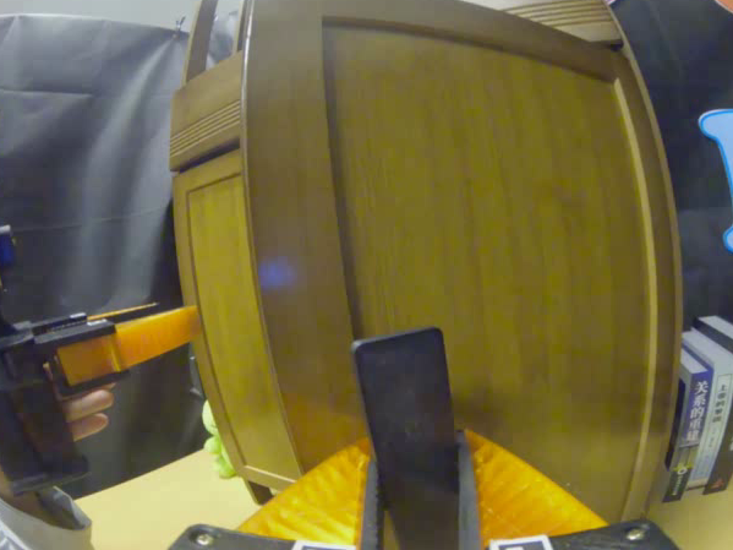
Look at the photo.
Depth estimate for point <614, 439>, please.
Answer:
246 mm from the camera.
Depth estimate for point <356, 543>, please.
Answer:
72 mm from the camera.
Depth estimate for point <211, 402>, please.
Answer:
533 mm from the camera.
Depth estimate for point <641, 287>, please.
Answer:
241 mm from the camera.
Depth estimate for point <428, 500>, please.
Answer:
115 mm from the camera.
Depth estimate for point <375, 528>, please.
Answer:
79 mm from the camera.
